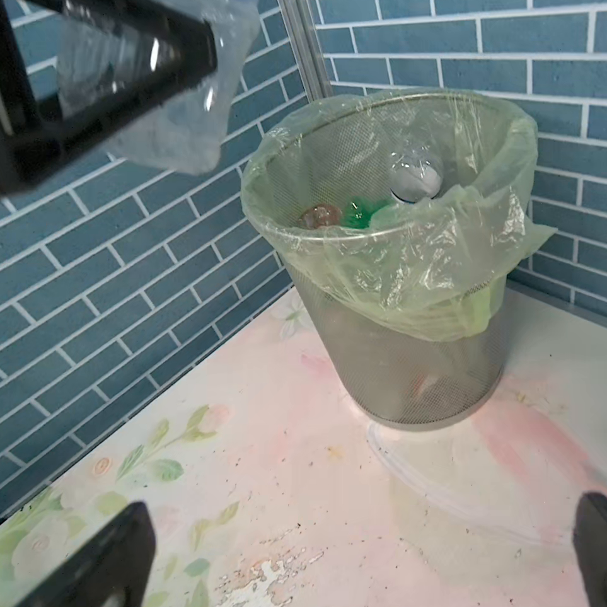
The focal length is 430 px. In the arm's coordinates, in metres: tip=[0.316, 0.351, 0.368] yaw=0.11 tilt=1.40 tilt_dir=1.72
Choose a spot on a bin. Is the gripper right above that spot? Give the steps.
Bin: at (401, 285)
Spot straight below the gripper: below the picture
Error right in the picture ~ 0.012 m
Error up in the picture ~ 0.195 m
Picture right, in the arm's axes = (cos(yaw), sin(yaw)) = (cos(0.11), sin(0.11)) = (0.994, 0.110)
Picture up, in the arm's axes = (-sin(yaw), cos(yaw)) = (-0.110, 0.994)
Move = error right * picture right + error up * picture up = 0.012 * (0.994, 0.110) + 0.195 * (-0.110, 0.994) = (-0.010, 0.195) m
New position = tip + move = (0.316, 0.351) + (-0.010, 0.195) = (0.306, 0.546) m
Distance to move = sqrt((-0.010)**2 + 0.195**2) = 0.195 m
Lined up (within 0.02 m)? 0.195 >= 0.02, so no
